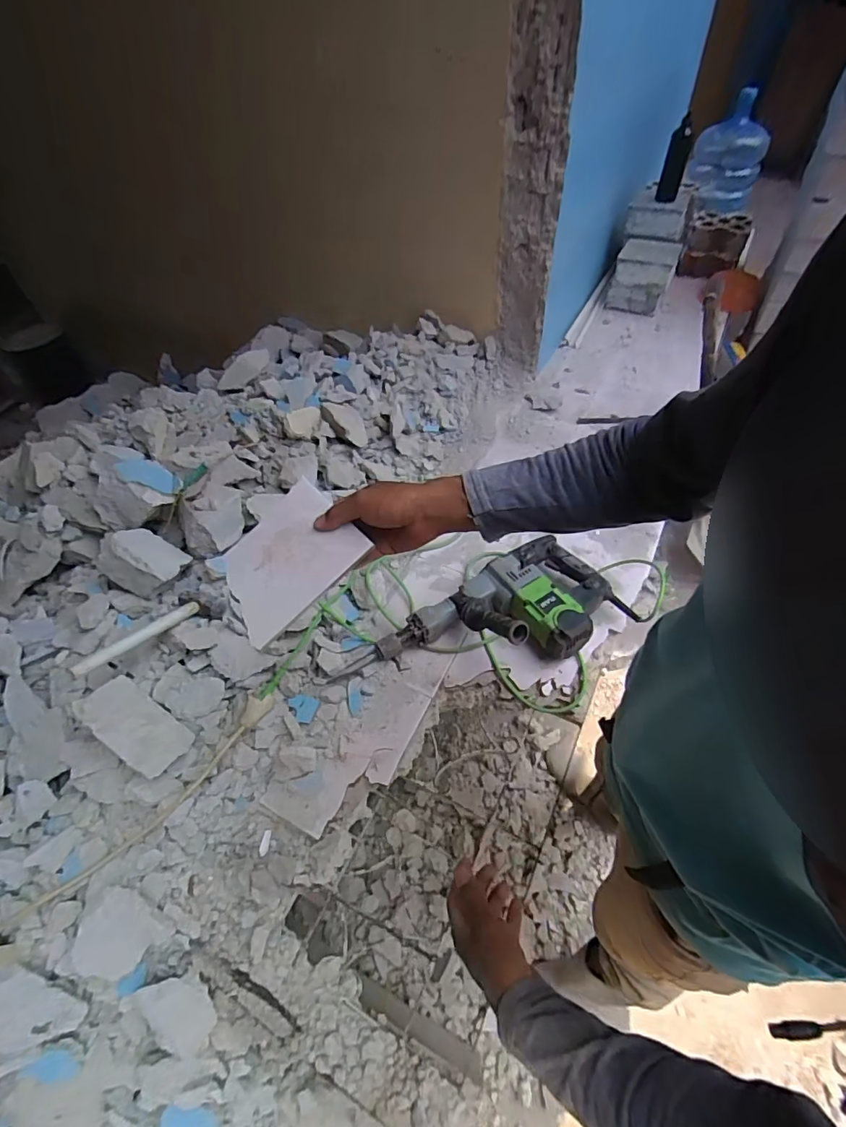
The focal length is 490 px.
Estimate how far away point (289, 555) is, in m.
0.559
